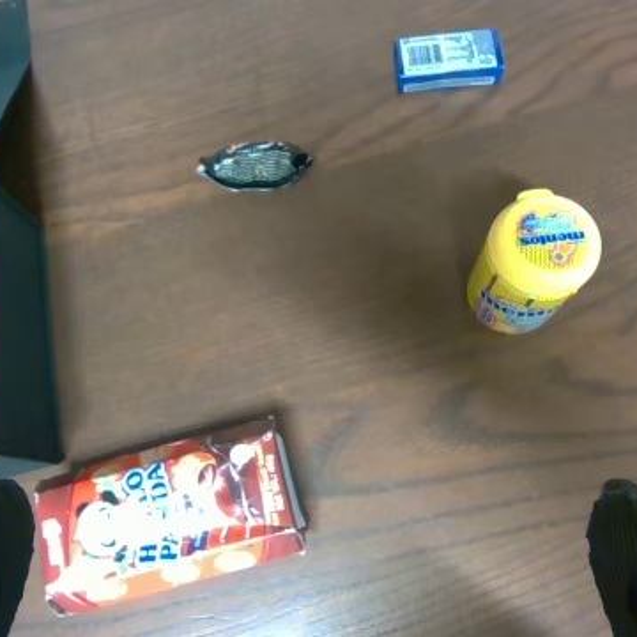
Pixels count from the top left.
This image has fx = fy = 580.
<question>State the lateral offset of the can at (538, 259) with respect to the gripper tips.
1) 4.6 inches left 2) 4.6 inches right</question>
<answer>2</answer>
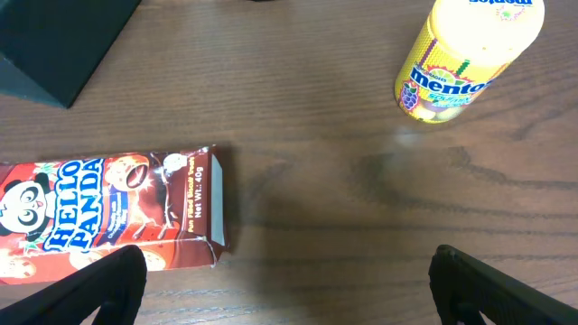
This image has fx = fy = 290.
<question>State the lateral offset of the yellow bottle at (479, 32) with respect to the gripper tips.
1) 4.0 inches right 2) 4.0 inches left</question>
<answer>1</answer>
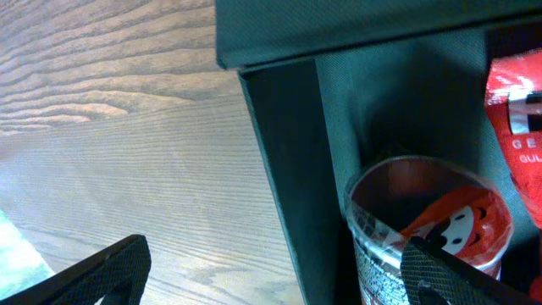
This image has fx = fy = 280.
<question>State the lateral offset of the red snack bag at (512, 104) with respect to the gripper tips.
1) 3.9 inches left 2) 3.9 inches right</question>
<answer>2</answer>
